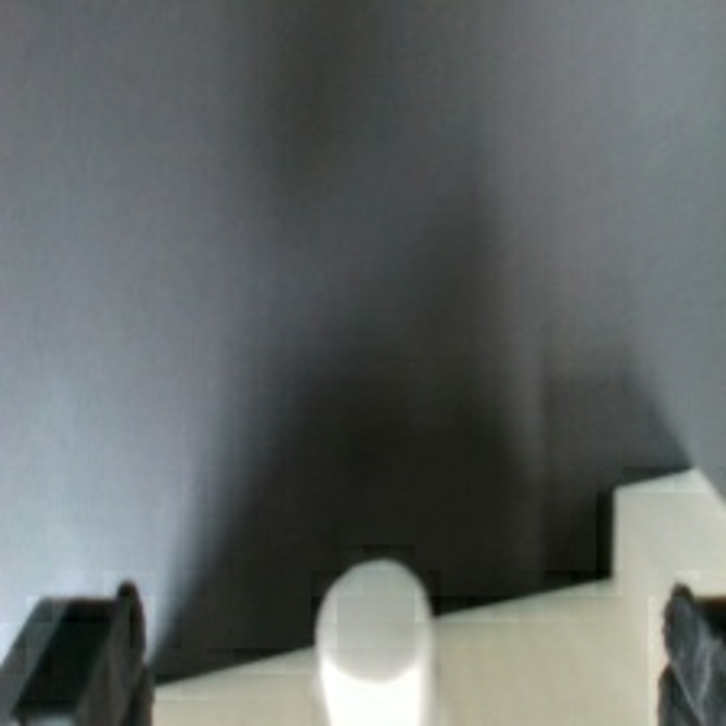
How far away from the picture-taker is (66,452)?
0.371 feet

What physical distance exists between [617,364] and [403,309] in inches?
1.98

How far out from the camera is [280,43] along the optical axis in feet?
0.327

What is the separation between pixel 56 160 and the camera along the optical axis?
0.332 ft

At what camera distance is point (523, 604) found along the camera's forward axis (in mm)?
129

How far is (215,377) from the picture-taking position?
4.41 inches

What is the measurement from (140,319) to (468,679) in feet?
0.278

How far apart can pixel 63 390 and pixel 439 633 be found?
91 mm

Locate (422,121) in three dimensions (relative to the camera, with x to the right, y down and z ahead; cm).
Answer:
(1.1, -2.7, 10.4)

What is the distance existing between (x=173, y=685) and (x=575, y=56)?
4.83 inches

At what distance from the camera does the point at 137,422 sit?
113mm

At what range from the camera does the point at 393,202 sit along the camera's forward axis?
10.7cm

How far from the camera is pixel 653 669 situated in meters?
0.113

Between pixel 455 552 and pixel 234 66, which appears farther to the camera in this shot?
pixel 455 552

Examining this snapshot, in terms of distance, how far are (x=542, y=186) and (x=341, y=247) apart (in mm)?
43

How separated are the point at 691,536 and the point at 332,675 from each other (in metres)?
0.081

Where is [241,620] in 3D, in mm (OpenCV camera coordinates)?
(-31, 36, 125)

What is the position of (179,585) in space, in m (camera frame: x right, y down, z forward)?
(-0.045, 0.030, 0.122)

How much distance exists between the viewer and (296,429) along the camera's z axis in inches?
4.56
